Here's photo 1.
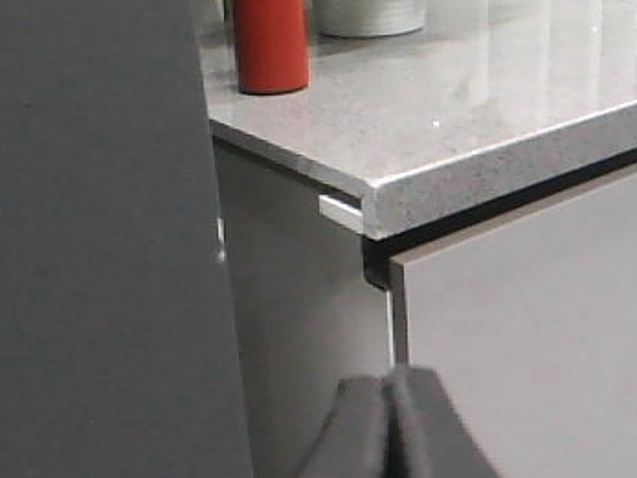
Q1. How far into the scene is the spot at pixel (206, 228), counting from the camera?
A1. 486 mm.

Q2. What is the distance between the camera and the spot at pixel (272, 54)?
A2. 873 mm.

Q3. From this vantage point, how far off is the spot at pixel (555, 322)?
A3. 783 mm.

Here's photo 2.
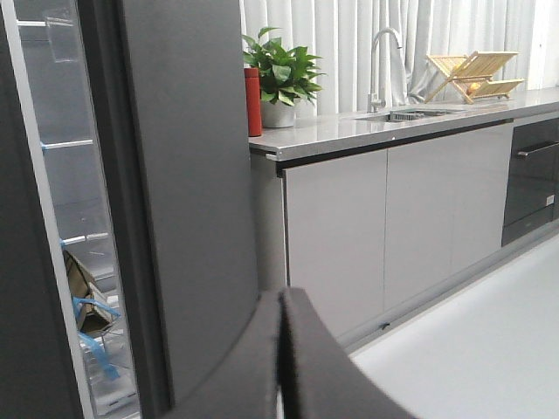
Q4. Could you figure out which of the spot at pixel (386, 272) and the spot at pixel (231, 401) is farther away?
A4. The spot at pixel (386, 272).

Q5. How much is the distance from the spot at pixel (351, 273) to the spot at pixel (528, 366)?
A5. 698 mm.

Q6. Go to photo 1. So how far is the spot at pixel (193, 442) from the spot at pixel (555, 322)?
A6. 383 mm.

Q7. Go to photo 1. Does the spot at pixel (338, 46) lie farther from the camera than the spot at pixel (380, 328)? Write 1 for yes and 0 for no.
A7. 1

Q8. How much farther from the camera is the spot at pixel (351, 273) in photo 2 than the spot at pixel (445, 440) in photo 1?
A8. 1421 mm.

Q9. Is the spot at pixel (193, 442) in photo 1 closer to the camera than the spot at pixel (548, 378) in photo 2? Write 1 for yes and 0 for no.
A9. 1

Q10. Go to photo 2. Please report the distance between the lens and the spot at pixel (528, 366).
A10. 1517 mm.

